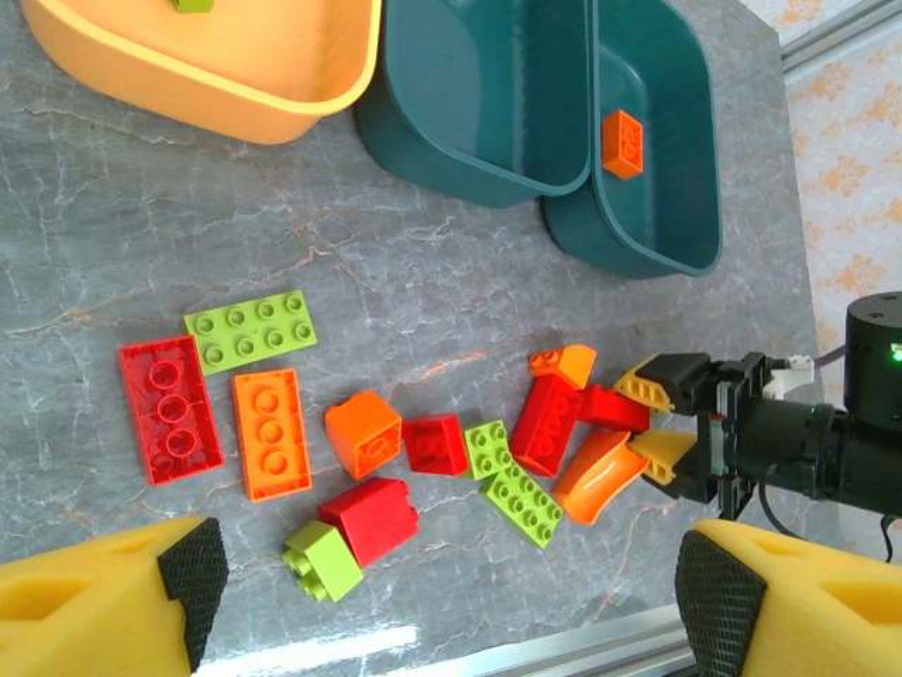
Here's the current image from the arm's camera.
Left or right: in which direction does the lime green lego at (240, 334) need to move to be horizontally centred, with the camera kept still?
right
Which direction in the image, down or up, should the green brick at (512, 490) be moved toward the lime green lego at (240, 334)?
up
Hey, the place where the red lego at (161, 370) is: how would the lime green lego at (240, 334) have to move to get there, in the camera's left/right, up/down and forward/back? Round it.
3 centimetres left; 2 centimetres down; 3 centimetres back
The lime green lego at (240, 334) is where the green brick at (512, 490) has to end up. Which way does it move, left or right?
left
